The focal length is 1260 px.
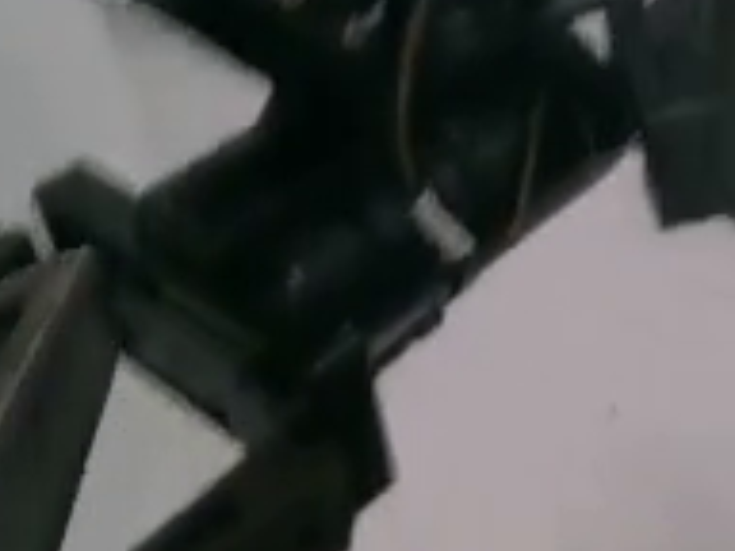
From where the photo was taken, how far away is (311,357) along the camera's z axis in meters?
0.261

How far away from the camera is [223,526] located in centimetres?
25.5

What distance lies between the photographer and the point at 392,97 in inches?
10.20

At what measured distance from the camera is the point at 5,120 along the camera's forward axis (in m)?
0.514

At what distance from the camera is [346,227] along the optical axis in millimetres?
265

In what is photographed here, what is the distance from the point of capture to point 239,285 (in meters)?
0.264
